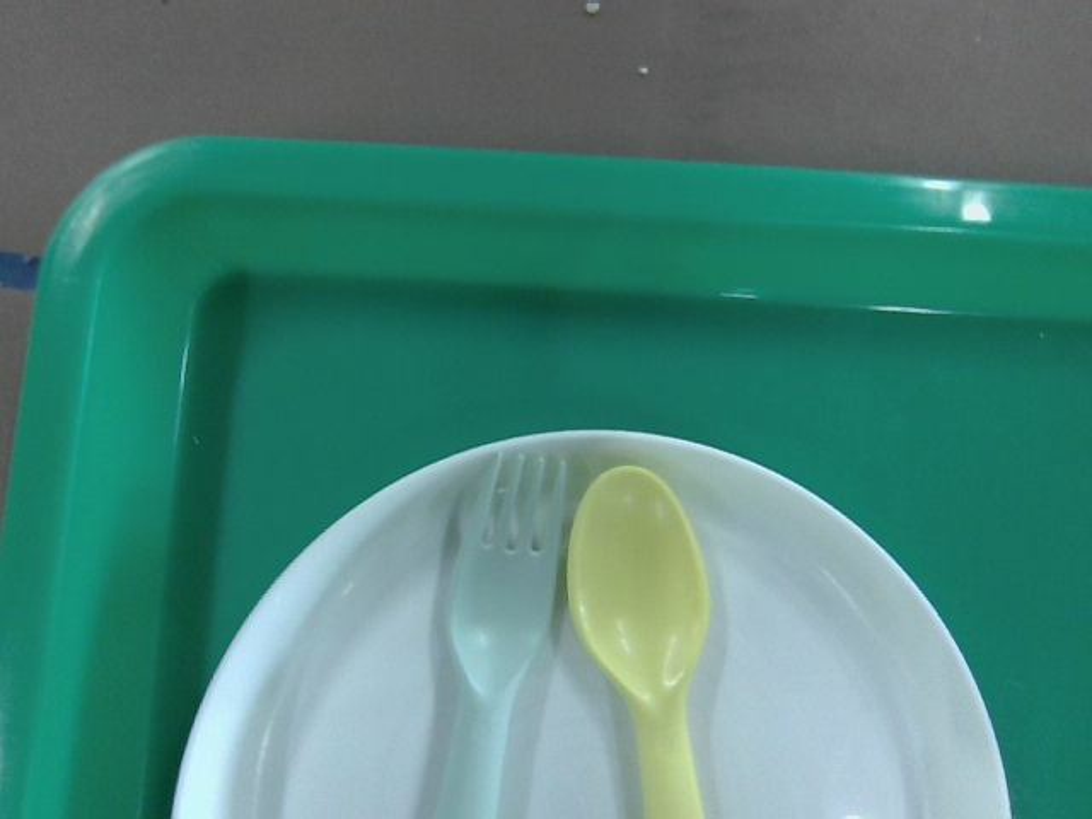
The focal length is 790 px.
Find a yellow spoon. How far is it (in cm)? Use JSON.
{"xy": [638, 587], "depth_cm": 19.0}
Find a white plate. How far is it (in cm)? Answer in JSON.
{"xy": [836, 703], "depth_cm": 19.6}
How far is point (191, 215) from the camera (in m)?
0.189
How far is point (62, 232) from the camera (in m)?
0.180
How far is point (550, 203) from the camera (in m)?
0.181
